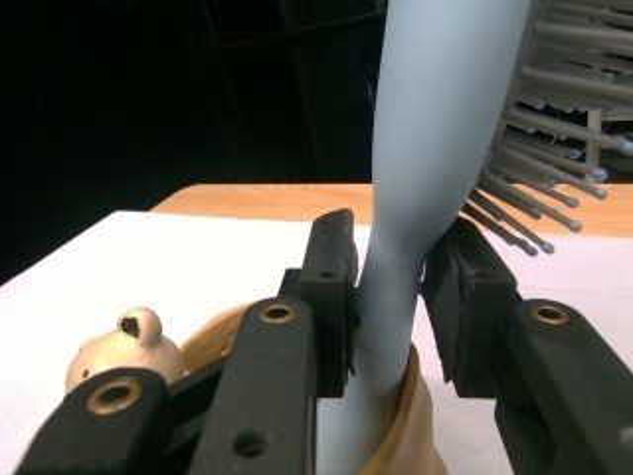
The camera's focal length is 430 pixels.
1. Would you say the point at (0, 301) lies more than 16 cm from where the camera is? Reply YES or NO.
YES
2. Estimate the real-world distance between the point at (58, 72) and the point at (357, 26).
70.3 cm
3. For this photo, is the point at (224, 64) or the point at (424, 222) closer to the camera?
The point at (424, 222)
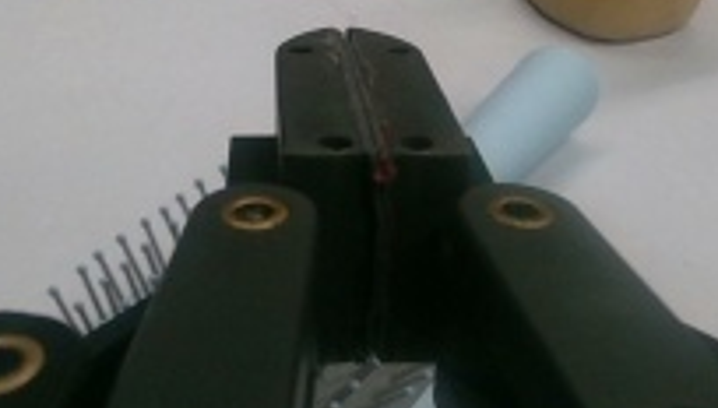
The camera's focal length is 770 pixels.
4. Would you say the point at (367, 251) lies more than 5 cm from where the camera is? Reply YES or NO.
YES
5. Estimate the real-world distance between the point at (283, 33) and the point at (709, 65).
18.7 cm
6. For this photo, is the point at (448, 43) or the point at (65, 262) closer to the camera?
The point at (65, 262)
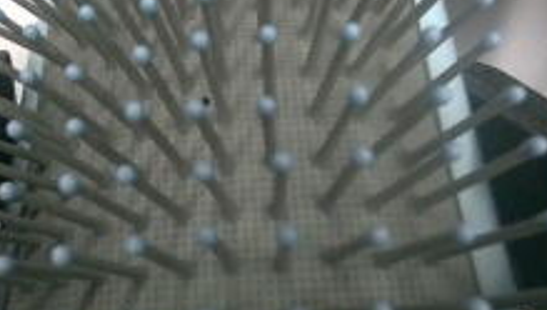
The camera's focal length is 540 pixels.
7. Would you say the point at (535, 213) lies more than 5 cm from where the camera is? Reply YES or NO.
YES
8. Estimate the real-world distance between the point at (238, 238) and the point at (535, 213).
4.2 cm
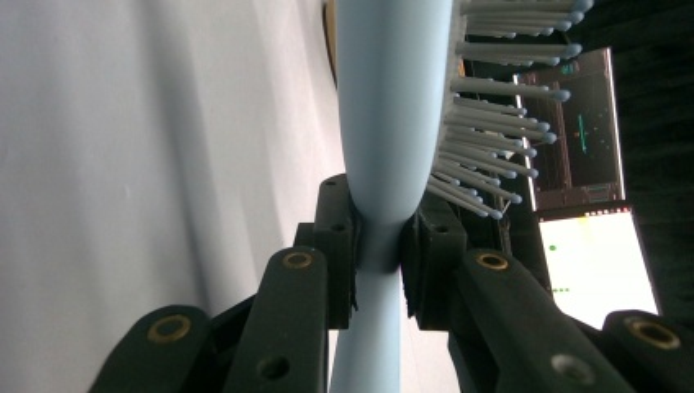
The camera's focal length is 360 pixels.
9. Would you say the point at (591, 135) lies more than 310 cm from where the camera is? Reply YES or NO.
NO
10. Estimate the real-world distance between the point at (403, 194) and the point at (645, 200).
251.7 cm
